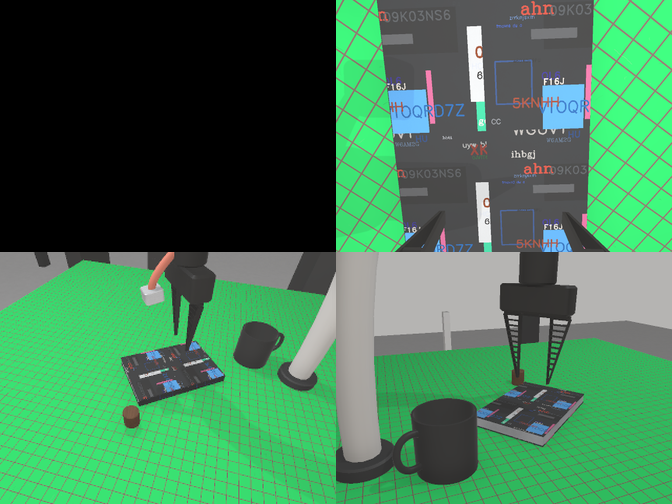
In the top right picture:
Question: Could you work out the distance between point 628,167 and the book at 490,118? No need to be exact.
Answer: roughly 5 inches

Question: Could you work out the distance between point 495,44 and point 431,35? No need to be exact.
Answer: roughly 2 inches

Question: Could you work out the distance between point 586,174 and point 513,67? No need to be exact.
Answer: roughly 4 inches

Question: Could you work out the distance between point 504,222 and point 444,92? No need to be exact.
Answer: roughly 4 inches

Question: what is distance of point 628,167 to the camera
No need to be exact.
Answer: roughly 8 inches

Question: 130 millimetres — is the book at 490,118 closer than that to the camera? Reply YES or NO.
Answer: NO

